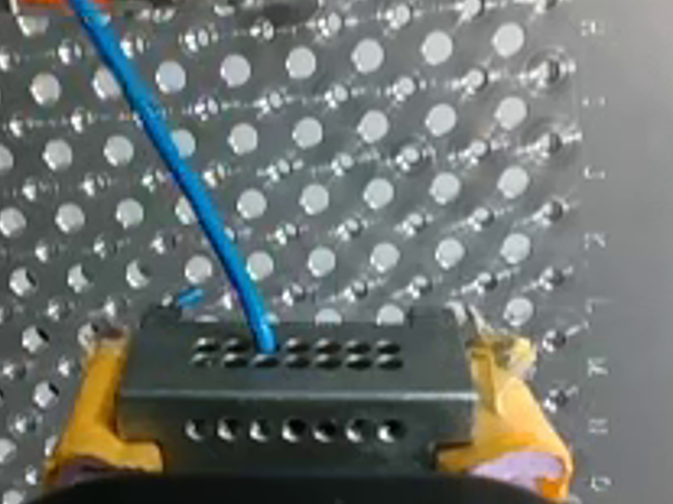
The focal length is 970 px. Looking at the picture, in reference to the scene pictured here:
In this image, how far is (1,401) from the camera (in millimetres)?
337

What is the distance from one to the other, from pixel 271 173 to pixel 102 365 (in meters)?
0.181

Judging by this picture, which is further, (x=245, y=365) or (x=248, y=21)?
(x=248, y=21)

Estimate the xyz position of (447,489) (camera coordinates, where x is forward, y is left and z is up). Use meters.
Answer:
(0.086, -0.010, -0.021)

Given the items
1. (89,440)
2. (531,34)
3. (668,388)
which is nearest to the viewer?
(89,440)

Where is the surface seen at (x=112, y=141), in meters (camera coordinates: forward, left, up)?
(0.308, 0.071, 0.035)

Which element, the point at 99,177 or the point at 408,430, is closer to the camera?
the point at 408,430

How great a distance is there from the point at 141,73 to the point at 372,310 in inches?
4.09

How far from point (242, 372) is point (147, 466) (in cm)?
1.7

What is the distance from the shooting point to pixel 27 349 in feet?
1.082

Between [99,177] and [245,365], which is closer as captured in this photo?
[245,365]

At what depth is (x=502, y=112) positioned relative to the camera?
294 mm

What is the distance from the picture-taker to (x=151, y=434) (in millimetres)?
120

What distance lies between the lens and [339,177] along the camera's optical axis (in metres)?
0.305

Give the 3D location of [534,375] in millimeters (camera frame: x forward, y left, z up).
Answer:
(314, -64, -40)

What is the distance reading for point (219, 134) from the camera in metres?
0.305

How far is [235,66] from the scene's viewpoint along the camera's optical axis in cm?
29.8

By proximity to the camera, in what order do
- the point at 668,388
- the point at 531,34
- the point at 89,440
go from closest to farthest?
the point at 89,440, the point at 531,34, the point at 668,388

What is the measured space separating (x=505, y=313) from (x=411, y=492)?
22.9 cm

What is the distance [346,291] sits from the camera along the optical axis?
12.34 inches

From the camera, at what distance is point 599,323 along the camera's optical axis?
308 millimetres

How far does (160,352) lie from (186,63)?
0.190m

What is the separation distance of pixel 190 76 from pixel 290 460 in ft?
0.660
